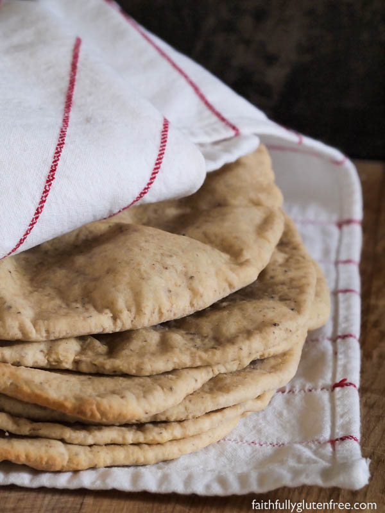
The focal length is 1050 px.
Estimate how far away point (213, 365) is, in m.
0.451
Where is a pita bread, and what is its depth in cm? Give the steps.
Location: (236, 386)
Edge pixels: (141, 420), (300, 355)
Size in the image = sqrt((300 - 141)^2 + (420 - 355)^2) = 172 px
Real size: about 7.5 cm
Depth = focal length * real size / size in the image = 1050 * 7.5 / 172 = 45.8 cm
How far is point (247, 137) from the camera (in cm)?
56.2
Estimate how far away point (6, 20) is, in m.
0.566
